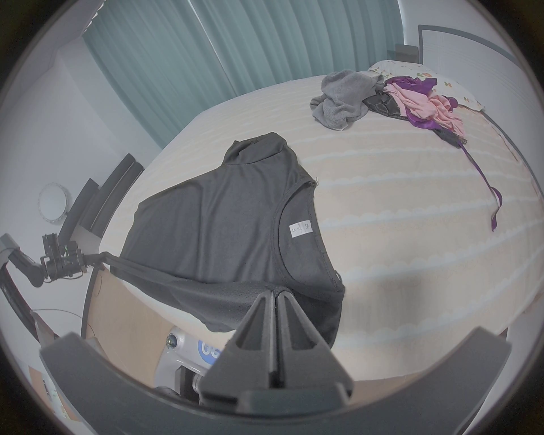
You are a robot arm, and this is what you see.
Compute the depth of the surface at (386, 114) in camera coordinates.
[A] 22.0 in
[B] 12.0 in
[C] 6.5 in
[B] 12.0 in
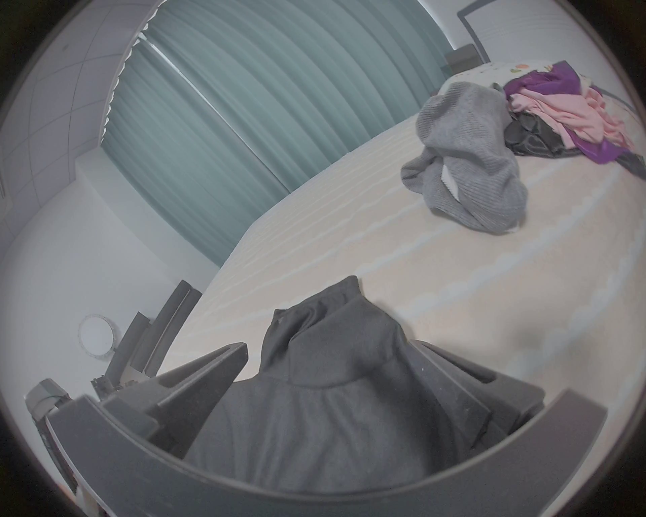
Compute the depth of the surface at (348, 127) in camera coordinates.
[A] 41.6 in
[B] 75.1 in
[A] 41.6 in
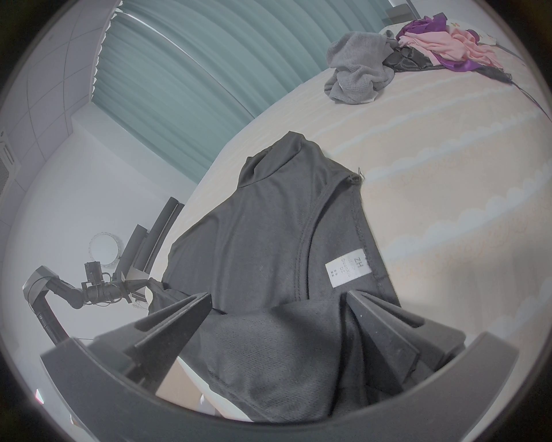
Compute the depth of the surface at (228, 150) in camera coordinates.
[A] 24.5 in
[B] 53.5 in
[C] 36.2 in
[C] 36.2 in
